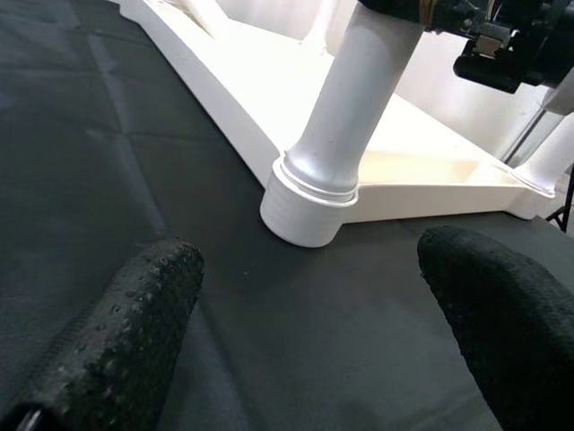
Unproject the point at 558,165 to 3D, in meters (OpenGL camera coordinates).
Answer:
(0.329, 0.061, -0.450)

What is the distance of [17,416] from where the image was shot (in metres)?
0.05

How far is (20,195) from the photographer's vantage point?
18.0cm

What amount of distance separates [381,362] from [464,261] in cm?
11.9

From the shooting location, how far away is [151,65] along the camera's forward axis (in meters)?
0.41

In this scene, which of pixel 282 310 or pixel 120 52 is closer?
pixel 282 310

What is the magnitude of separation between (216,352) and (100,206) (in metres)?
0.10

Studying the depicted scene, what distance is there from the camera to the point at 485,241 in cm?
8.2

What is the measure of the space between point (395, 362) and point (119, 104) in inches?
11.09

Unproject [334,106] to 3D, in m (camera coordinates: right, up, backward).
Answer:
(0.023, 0.058, -0.196)

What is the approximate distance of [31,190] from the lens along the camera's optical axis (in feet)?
0.61

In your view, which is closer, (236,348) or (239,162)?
(236,348)

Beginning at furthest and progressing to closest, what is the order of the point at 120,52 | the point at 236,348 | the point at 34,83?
the point at 120,52 → the point at 34,83 → the point at 236,348

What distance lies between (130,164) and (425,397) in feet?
0.71

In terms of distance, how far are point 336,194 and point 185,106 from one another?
201 mm

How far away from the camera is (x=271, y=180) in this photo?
226 mm

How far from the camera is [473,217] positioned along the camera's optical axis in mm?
409

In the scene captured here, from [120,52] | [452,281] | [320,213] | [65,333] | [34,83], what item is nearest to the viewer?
[65,333]

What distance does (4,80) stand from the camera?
262 mm

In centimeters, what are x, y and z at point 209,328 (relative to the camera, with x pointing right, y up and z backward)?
(-3.6, -5.0, -16.1)

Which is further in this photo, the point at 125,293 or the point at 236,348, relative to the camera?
the point at 236,348

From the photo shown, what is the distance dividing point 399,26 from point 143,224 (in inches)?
6.42

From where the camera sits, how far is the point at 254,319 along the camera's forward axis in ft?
0.57
